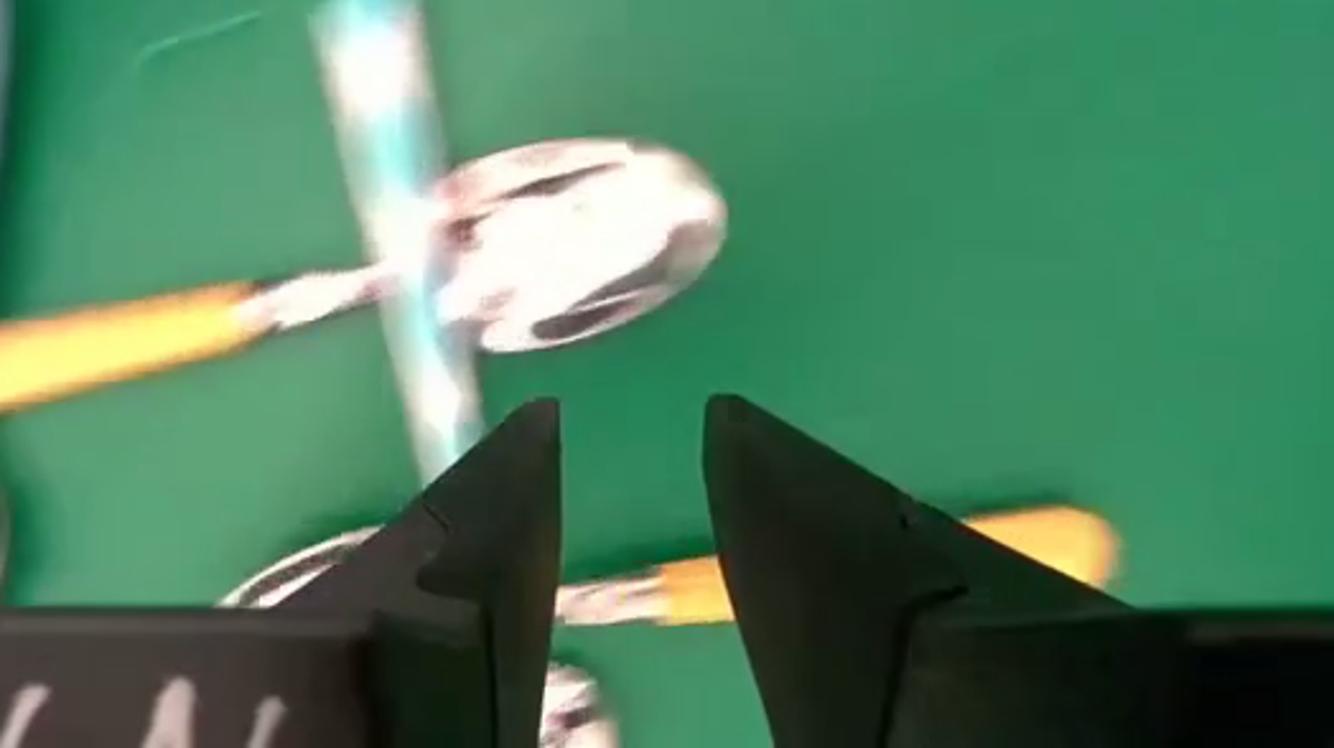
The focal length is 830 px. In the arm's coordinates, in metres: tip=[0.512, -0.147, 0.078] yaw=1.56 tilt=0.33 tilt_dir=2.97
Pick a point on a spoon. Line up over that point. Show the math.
Spoon: pixel (571, 245)
Spot straight below the gripper: (582, 377)
Gap right in the picture: about -0.003 m
Gap up in the picture: about 0.028 m
Picture right, in the arm's axes = (cos(yaw), sin(yaw)) = (cos(1.56), sin(1.56)) = (0.011, 1.000)
Picture up, in the arm's axes = (-sin(yaw), cos(yaw)) = (-1.000, 0.011)
Move = gap right * picture right + gap up * picture up = -0.003 * (0.011, 1.000) + 0.028 * (-1.000, 0.011) = (-0.028, -0.003) m
New position = tip + move = (0.512, -0.147) + (-0.028, -0.003) = (0.484, -0.150) m
Distance to move = sqrt((-0.028)^2 + (-0.003)^2) = 0.028 m
Lined up already (within 0.02 m)? 0.028 >= 0.02, so no
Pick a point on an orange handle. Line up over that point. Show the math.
Orange handle: pixel (64, 349)
Spot straight below the gripper: (582, 377)
Gap right in the picture: about -0.110 m
Gap up in the picture: about 0.006 m
Picture right, in the arm's axes = (cos(yaw), sin(yaw)) = (cos(1.56), sin(1.56)) = (0.011, 1.000)
Picture up, in the arm's axes = (-sin(yaw), cos(yaw)) = (-1.000, 0.011)
Move = gap right * picture right + gap up * picture up = -0.110 * (0.011, 1.000) + 0.006 * (-1.000, 0.011) = (-0.007, -0.110) m
New position = tip + move = (0.512, -0.147) + (-0.007, -0.110) = (0.505, -0.257) m
Distance to move = sqrt((-0.007)^2 + (-0.110)^2) = 0.110 m
Lined up already (within 0.02 m)? 0.110 >= 0.02, so no
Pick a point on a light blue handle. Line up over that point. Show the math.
Light blue handle: pixel (395, 192)
Spot straight below the gripper: (582, 377)
Gap right in the picture: about -0.038 m
Gap up in the picture: about 0.039 m
Picture right, in the arm's axes = (cos(yaw), sin(yaw)) = (cos(1.56), sin(1.56)) = (0.011, 1.000)
Picture up, in the arm's axes = (-sin(yaw), cos(yaw)) = (-1.000, 0.011)
Move = gap right * picture right + gap up * picture up = -0.038 * (0.011, 1.000) + 0.039 * (-1.000, 0.011) = (-0.039, -0.038) m
New position = tip + move = (0.512, -0.147) + (-0.039, -0.038) = (0.473, -0.185) m
Distance to move = sqrt((-0.039)^2 + (-0.038)^2) = 0.054 m
Lined up already (within 0.02 m)? 0.054 >= 0.02, so no
